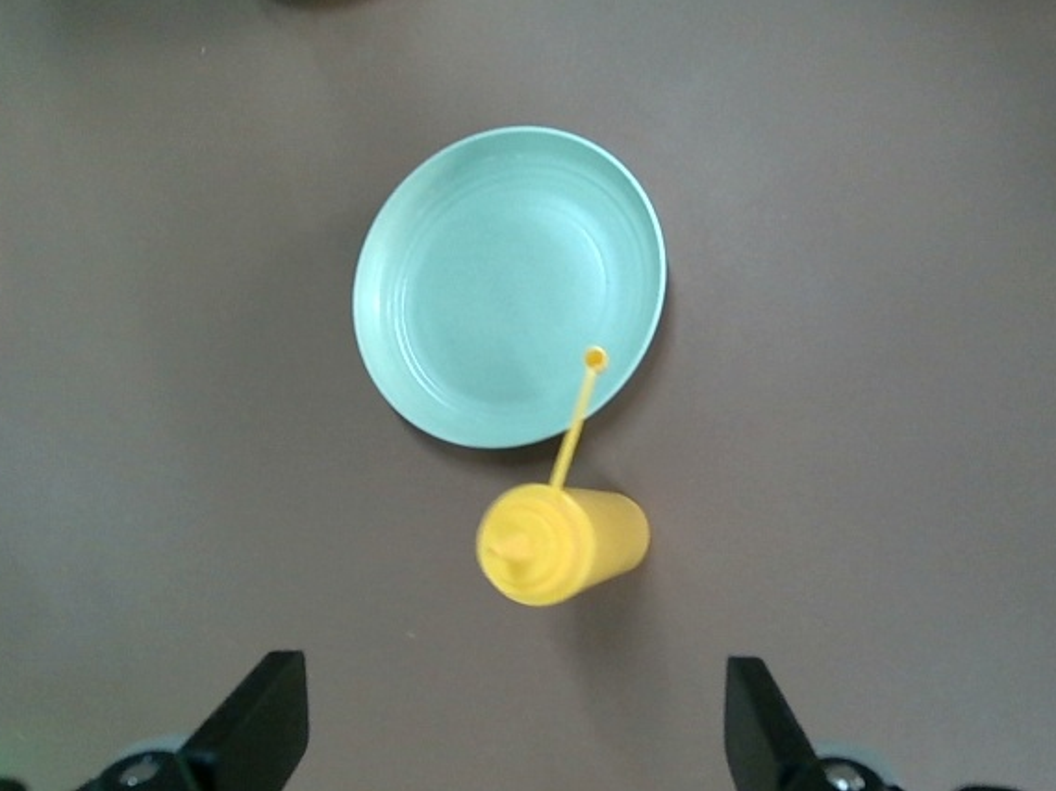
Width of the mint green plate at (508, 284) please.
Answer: around 19.9 centimeters
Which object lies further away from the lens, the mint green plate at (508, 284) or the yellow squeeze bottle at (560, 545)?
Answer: the mint green plate
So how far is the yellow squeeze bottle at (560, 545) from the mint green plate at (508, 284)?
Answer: around 22.3 centimeters
